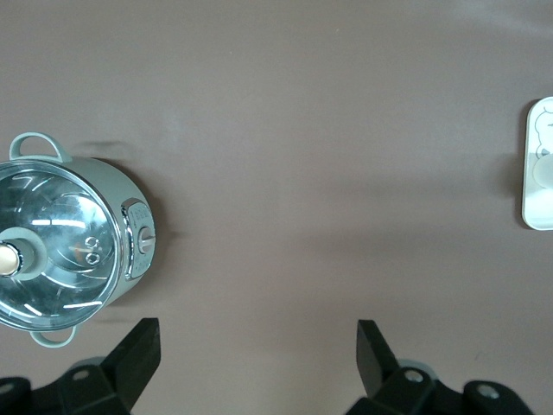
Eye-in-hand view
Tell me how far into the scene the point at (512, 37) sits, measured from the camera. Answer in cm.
The range from the camera to the point at (512, 37) is 53.8 centimetres.
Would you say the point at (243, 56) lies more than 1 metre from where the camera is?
no
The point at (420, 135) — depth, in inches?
The point at (420, 135) sits 22.1 inches from the camera.
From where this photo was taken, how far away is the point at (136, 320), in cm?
The camera sees the point at (136, 320) at a depth of 61.2 centimetres.
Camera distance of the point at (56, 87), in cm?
In this image, the depth of the point at (56, 87) is roughly 55.3 centimetres.
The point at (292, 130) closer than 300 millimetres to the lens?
no
